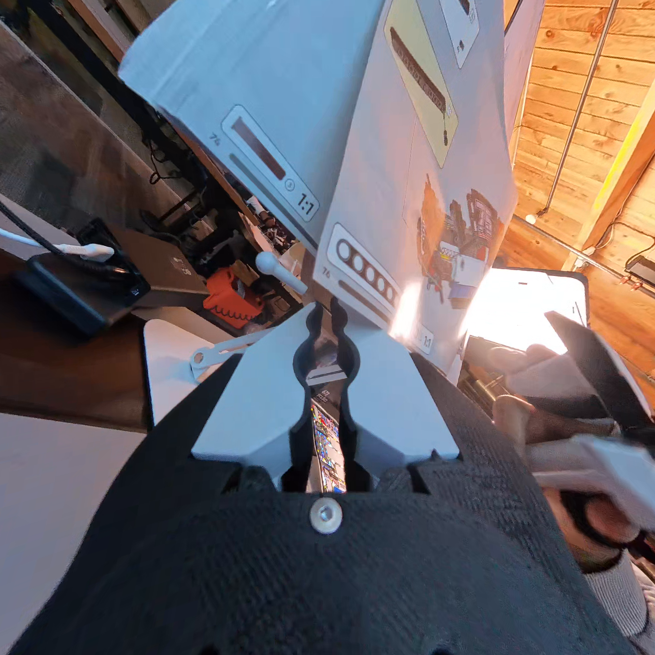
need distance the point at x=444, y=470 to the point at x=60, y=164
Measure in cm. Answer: 242.6
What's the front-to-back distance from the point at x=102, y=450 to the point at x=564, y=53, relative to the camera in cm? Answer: 204.0
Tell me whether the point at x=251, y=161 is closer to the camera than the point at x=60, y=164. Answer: yes
